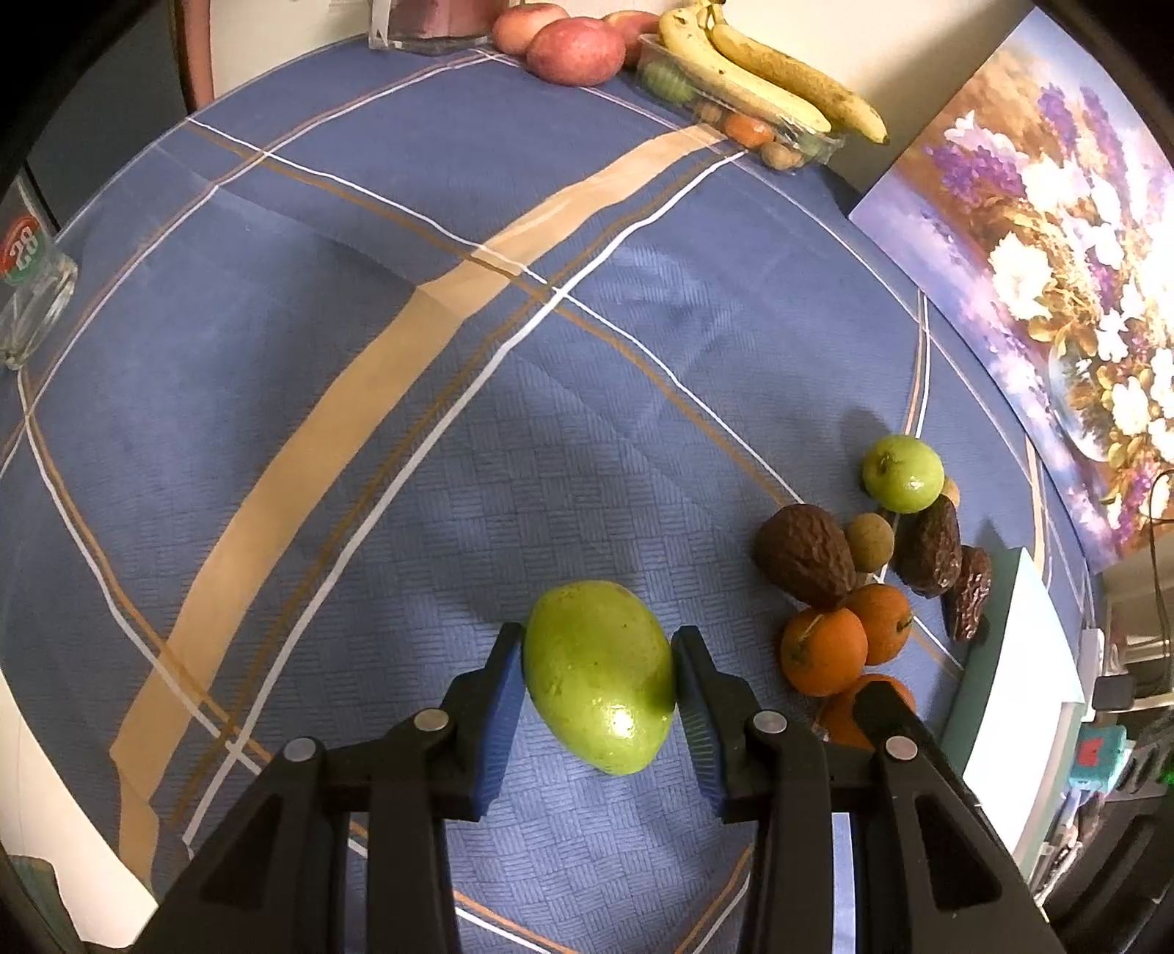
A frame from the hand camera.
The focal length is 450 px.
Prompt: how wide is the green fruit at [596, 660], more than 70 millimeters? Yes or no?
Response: no

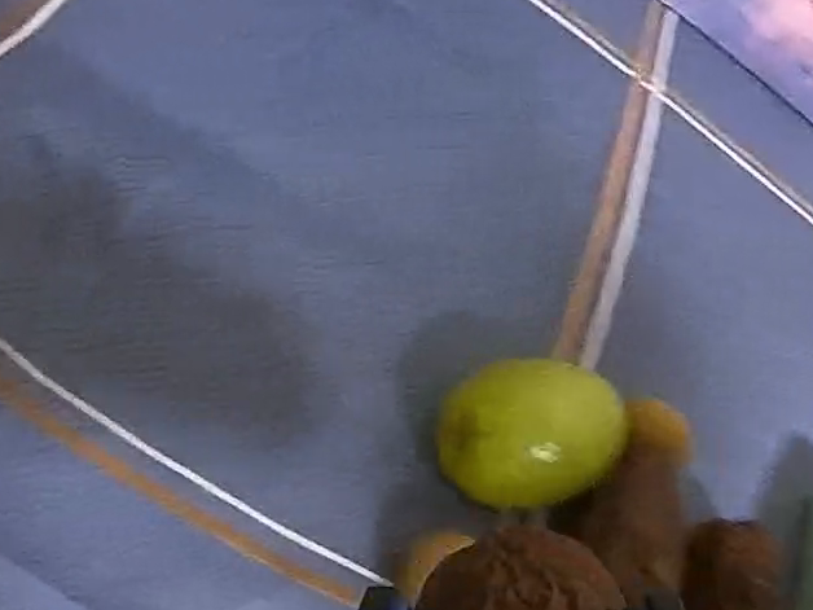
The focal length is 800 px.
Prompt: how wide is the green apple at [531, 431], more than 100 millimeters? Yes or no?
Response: no

